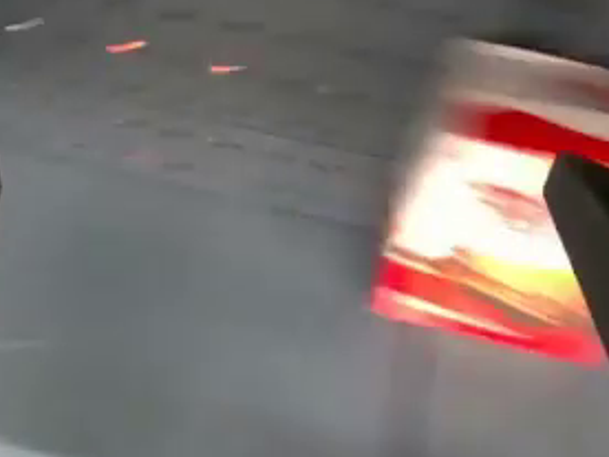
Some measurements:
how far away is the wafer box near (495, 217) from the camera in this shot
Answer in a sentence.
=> In camera coordinates, the wafer box near (495, 217) has a depth of 34.0 cm.
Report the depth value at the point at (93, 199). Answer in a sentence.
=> The range from the camera to the point at (93, 199) is 40.5 cm.
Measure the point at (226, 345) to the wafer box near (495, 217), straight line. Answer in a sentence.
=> The Euclidean distance from the point at (226, 345) to the wafer box near (495, 217) measures 14.4 cm.
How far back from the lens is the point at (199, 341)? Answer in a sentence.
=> The estimated depth of the point at (199, 341) from the camera is 36.2 cm.
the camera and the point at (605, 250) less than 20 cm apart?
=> yes
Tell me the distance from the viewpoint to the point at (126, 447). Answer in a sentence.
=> The estimated depth of the point at (126, 447) from the camera is 32.6 cm.
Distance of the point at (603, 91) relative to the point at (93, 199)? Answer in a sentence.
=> Measured point to point, the point at (93, 199) and the point at (603, 91) are 26.7 cm apart.
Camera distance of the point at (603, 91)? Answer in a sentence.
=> The z-distance from the camera to the point at (603, 91) is 32.8 cm.
